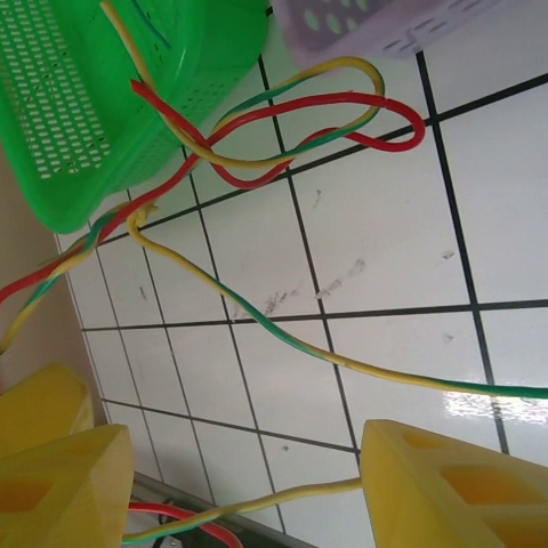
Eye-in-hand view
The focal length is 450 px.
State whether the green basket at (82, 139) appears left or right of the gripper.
Left.
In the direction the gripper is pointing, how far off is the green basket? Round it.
35 centimetres from the fingertips.
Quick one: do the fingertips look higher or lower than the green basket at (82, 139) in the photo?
In the photo, the fingertips appear lower than the green basket at (82, 139).
